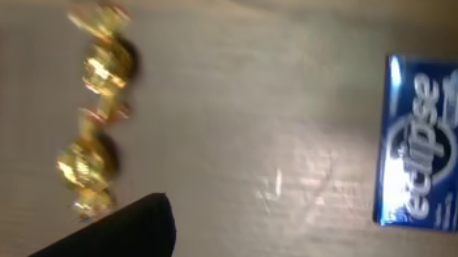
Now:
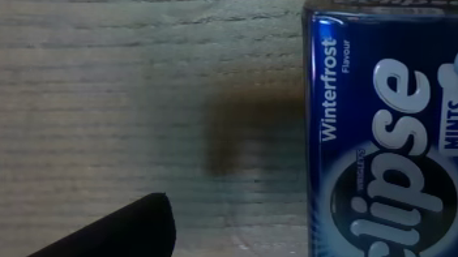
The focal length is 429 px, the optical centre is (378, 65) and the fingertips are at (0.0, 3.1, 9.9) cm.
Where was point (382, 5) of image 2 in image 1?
[420, 55]
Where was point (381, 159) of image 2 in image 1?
[415, 124]
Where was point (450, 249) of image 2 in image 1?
[448, 176]
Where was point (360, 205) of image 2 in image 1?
[404, 147]
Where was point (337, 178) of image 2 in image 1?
[395, 131]
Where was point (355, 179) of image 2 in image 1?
[403, 133]
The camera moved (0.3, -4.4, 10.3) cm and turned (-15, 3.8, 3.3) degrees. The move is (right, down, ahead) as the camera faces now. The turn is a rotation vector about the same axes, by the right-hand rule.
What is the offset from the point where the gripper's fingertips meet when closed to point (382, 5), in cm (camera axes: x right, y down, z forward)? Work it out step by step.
Match in image 1: (420, 55)
Lens distortion: small
Corrected for the turn = (420, 55) rotated by (15, -3.8, -3.3) degrees = (388, -62)
Shift in y = -62 - 5 = -67 px
Pixels from centre = -62 - 65 = -127 px
Depth = (focal length · move down - pixels from centre · move ahead) / shift = (429 · (-4.4) - (-127) · 10.3) / (-67) = (-1887.6 - (-1308.1)) / (-67) = -579.5 / (-67) = 8.6 cm
Right of the camera = (x - centre x) · depth / focal length = (382 - 378) · 8.6 / 429 = 0.1 cm
Down from the camera = (y - centre y) · depth / focal length = (5 - 65) · 8.6 / 429 = -1.2 cm
From the fingertips = (right, down, depth) - fingertips = (0.1, -1.2, 8.6) - (0.0, 3.1, 9.9) = (0.1, -4.3, -1.3) cm
Between the fingers? no
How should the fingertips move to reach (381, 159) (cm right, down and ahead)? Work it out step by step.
Match in image 1: (415, 124)
Lens distortion: small
Corrected for the turn = (415, 124) rotated by (15, -3.8, -3.3) degrees = (386, 10)
Shift in y = 10 - 159 = -149 px
Pixels from centre = 10 - 65 = -55 px
Depth = (focal length · move down - pixels from centre · move ahead) / shift = (429 · (-4.4) - (-55) · 10.3) / (-149) = (-1887.6 - (-566.5)) / (-149) = -1321.1 / (-149) = 8.9 cm
Right of the camera = (x - centre x) · depth / focal length = (381 - 378) · 8.9 / 429 = 0.1 cm
Down from the camera = (y - centre y) · depth / focal length = (159 - 65) · 8.9 / 429 = 2.0 cm
From the fingertips = (right, down, depth) - fingertips = (0.1, 2.0, 8.9) - (0.0, 3.1, 9.9) = (0.1, -1.1, -1.0) cm
Between the fingers? maybe
